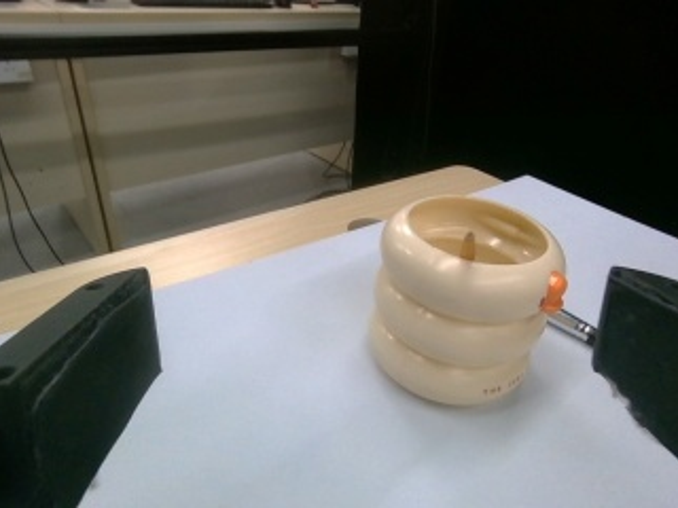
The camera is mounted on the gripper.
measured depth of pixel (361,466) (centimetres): 23.7
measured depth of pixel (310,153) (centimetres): 220.7
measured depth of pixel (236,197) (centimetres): 189.6
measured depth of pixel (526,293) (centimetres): 22.6
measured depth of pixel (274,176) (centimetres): 205.7
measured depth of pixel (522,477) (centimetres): 24.0
